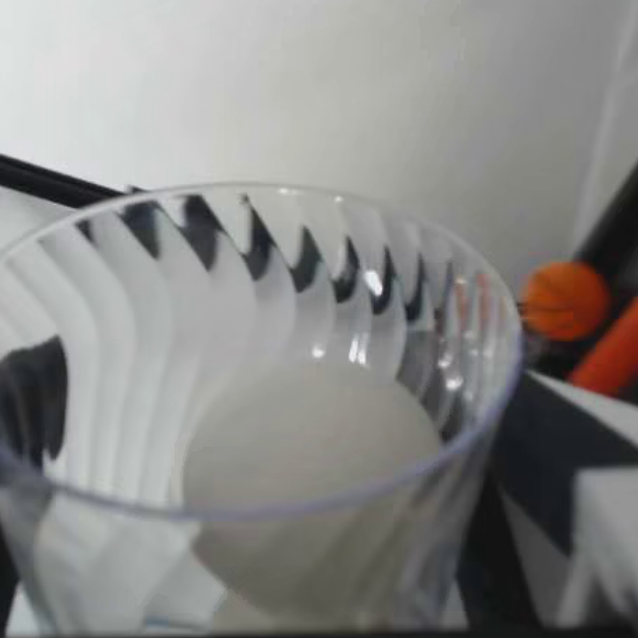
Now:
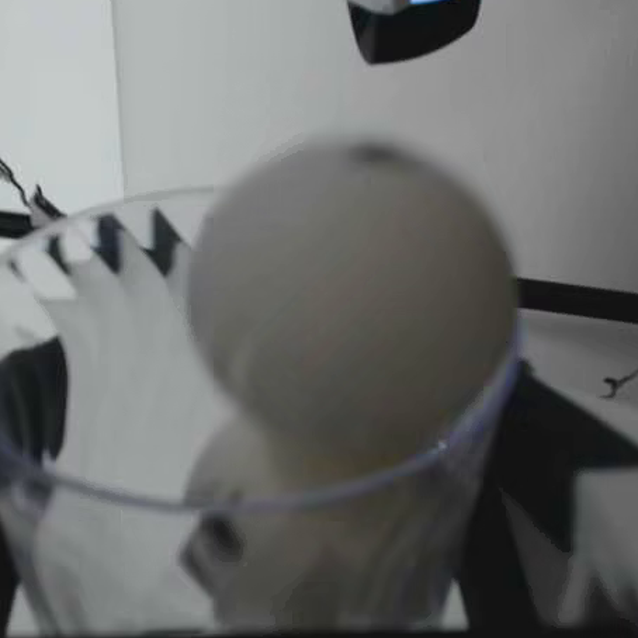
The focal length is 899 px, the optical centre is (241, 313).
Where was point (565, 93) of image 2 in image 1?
[421, 95]
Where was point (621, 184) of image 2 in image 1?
[455, 192]
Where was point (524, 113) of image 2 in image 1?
[381, 106]
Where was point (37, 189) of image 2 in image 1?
out of view
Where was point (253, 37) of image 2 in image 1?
out of view
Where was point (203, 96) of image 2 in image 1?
[68, 22]
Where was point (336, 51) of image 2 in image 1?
[213, 6]
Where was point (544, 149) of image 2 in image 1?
[393, 145]
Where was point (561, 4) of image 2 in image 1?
[432, 9]
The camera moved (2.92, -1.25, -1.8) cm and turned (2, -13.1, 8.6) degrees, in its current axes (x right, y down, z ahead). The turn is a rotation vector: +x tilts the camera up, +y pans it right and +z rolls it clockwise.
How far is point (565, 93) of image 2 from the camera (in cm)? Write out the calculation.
In image 1: (421, 95)
Lens distortion: small
Corrected for the turn = (421, 95) rotated by (-2, 13.1, -8.6) degrees = (610, 72)
Disparity in x = 610 - 565 = 45 px
Pixels from centre = 610 - 241 = 369 px
Depth = (focal length * move right - pixels from centre * move ahead) / disparity = (899 * 2.92 - 369 * (-1.8)) / 45 = (2625.08 - (-664.2)) / 45 = 3289.28 / 45 = 73.1 cm
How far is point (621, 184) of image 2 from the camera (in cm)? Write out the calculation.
In image 1: (455, 192)
Lens distortion: small
Corrected for the turn = (455, 192) rotated by (-2, 13.1, -8.6) degrees = (666, 166)
Disparity in x = 666 - 621 = 45 px
Pixels from centre = 666 - 241 = 425 px
Depth = (focal length * move right - pixels from centre * move ahead) / disparity = (899 * 2.92 - 425 * (-1.8)) / 45 = (2625.08 - (-765)) / 45 = 3390.08 / 45 = 75.3 cm
